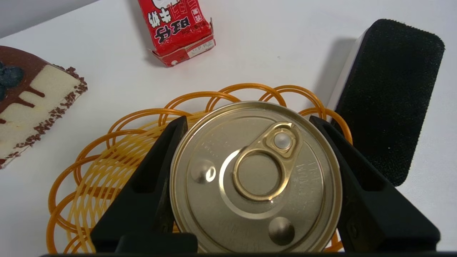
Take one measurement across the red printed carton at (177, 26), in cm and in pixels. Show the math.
Physical size ≈ 4.9 cm
Opposite edges: (149, 34), (205, 19)
Size in the image = sqrt((205 - 149)^2 + (34 - 19)^2) = 58 px
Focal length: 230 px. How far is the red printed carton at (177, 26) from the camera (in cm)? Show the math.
Distance = focal length * physical size / size in the image = 230 * 4.9 / 58 = 19.4 cm
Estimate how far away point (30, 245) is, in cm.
18.2
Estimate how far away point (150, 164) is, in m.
0.09
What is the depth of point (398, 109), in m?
0.17
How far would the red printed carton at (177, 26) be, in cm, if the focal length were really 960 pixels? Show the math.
Distance = focal length * physical size / size in the image = 960 * 4.9 / 58 = 81.1 cm
